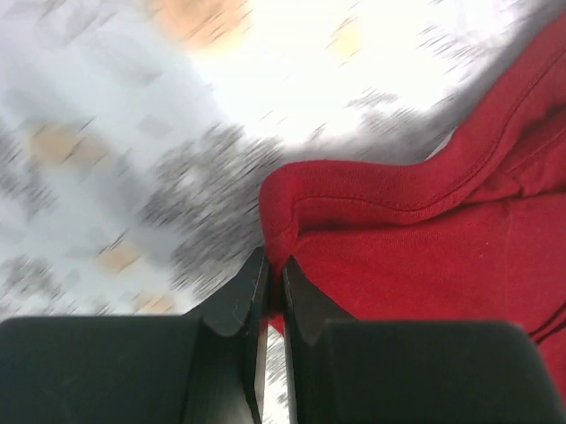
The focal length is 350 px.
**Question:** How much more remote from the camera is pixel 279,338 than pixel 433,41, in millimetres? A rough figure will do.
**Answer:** 46 mm

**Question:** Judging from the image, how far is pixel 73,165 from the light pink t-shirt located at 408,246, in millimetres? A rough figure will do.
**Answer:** I can't answer that: there isn't a light pink t-shirt in the photo.

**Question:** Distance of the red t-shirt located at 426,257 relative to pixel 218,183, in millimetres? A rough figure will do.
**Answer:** 101 mm

